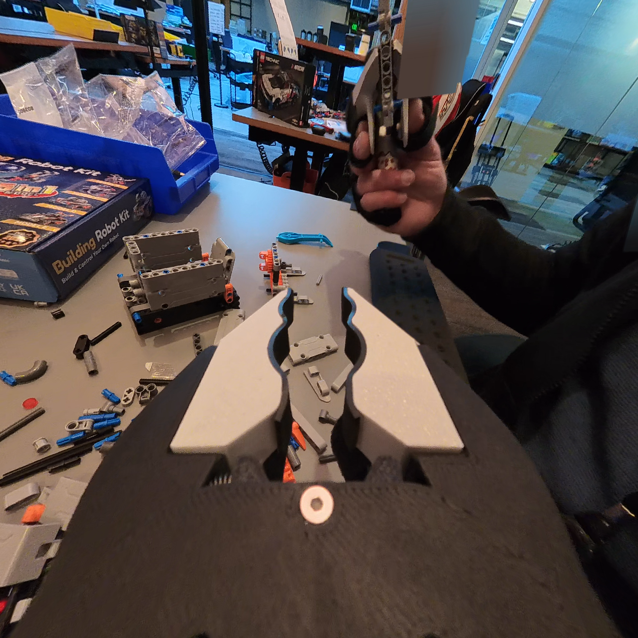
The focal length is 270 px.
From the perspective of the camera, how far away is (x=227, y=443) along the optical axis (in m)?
0.063

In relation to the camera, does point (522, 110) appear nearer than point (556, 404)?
No

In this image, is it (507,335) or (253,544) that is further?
(507,335)

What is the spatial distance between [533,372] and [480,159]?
4.325m

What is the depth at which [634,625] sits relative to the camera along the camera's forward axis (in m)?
0.153

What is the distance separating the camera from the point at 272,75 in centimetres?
144.9

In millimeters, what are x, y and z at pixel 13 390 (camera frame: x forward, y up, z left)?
(212, -57, 242)

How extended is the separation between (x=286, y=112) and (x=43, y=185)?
5.021 ft

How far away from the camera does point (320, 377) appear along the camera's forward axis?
27.0 centimetres

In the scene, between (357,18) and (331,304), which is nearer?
(331,304)

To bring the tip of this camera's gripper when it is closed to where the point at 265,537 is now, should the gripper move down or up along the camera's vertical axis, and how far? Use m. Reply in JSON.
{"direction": "down", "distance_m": 0.052}

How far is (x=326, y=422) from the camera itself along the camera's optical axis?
0.794 feet

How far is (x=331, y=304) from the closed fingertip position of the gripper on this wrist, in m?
0.211

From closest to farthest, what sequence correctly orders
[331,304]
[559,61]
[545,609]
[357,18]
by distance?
[545,609] < [331,304] < [559,61] < [357,18]

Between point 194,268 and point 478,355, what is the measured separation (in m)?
0.458

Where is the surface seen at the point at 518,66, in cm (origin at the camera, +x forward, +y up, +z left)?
(290.7, 273.7, -217.1)

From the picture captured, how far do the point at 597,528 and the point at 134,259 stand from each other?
1.337ft

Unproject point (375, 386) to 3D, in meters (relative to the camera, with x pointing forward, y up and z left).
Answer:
(0.078, -0.020, -0.016)

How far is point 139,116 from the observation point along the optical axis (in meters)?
0.459

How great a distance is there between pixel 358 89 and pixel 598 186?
4.614 metres

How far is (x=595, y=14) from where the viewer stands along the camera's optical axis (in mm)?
2106

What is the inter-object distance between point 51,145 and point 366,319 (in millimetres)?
538

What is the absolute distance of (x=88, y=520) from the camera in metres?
0.050

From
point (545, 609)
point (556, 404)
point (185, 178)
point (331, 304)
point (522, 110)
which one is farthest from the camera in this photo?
point (522, 110)

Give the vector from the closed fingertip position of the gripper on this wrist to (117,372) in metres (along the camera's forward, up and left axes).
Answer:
(0.088, -0.063, 0.180)

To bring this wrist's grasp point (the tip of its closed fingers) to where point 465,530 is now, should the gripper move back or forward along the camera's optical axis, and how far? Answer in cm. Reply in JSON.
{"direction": "back", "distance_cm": 10.6}

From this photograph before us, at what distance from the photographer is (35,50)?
1.479m
